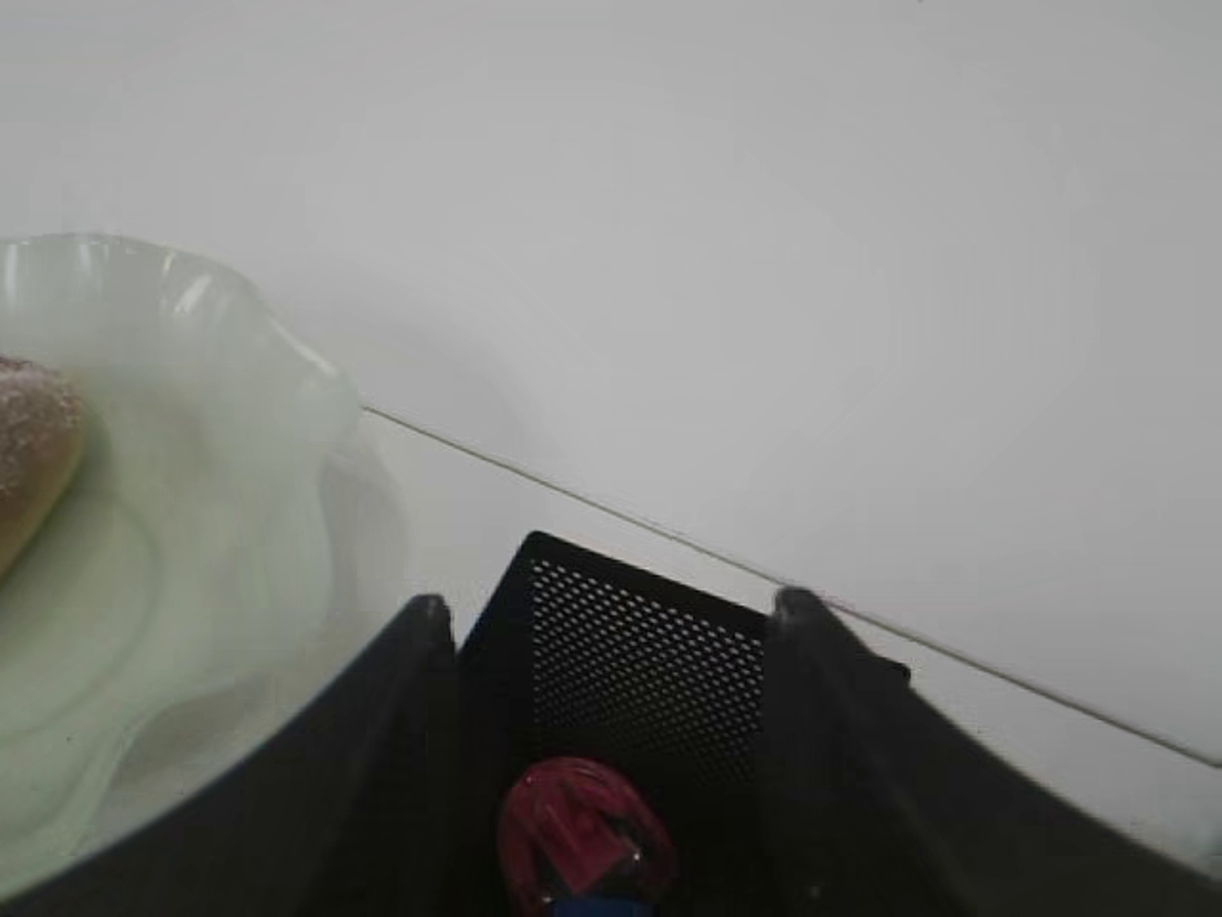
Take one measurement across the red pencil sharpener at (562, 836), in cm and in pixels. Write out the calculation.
Actual size ~ 4.1 cm
Opposite edges: (497, 836), (669, 836)
Apparent size = 669 - 497 = 172 px
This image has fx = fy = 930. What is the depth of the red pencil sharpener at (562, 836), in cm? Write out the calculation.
Depth = focal length * actual size / apparent size = 930 * 4.1 / 172 = 22.2 cm
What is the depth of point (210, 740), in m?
0.255
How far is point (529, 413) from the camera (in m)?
0.342
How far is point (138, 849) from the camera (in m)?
0.067
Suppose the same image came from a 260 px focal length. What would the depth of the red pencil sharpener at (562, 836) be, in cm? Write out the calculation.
Depth = focal length * actual size / apparent size = 260 * 4.1 / 172 = 6.2 cm
